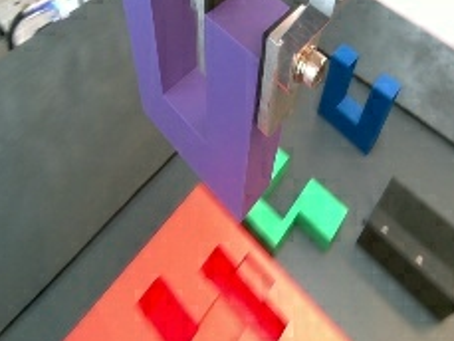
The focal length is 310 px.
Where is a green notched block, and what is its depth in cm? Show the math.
Position in the image: (318, 211)
Opposite edges: (264, 243), (318, 182)
Size in pixels = sqrt((318 - 264)^2 + (243 - 182)^2) = 81 px
True size ≈ 10.5 cm
Depth = focal length * true size / size in pixels = 310 * 10.5 / 81 = 40.2 cm
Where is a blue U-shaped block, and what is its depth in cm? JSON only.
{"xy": [361, 125], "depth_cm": 48.8}
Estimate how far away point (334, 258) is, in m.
0.426
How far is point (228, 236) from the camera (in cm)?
38.1
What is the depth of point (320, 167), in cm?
49.8
